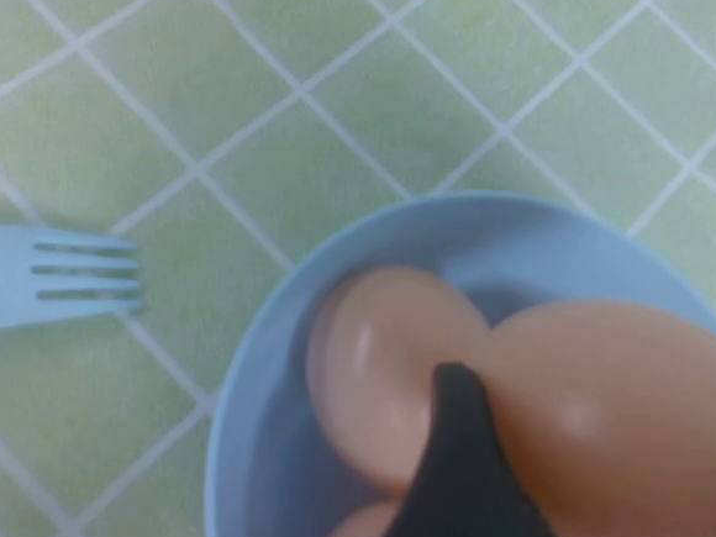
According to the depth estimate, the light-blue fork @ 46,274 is 7.5 inches from the camera.
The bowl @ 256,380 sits 6.4 inches from the camera.
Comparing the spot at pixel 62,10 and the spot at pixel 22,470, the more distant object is the spot at pixel 62,10.
